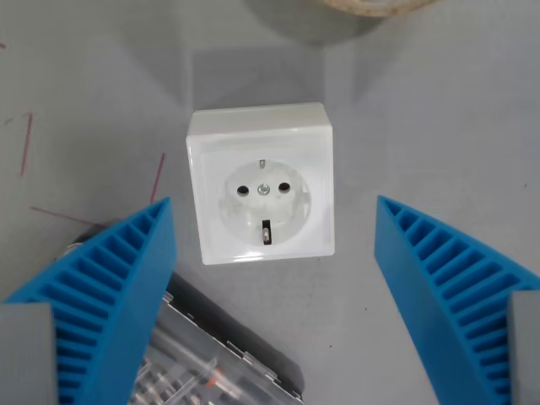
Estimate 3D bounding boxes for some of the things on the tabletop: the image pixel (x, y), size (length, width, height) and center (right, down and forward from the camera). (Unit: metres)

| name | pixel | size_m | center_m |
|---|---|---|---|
| white power socket | [262, 177] | [0.060, 0.059, 0.050] | [-0.003, -0.012, 0.240] |

